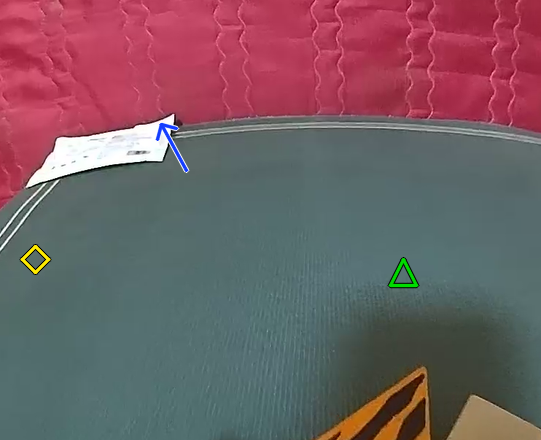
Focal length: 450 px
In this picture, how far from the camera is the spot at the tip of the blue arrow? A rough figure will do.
~48 centimeters.
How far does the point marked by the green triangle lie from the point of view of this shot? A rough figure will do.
~24 centimeters.
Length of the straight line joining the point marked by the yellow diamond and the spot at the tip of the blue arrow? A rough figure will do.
~24 centimeters.
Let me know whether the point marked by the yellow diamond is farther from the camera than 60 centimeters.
No.
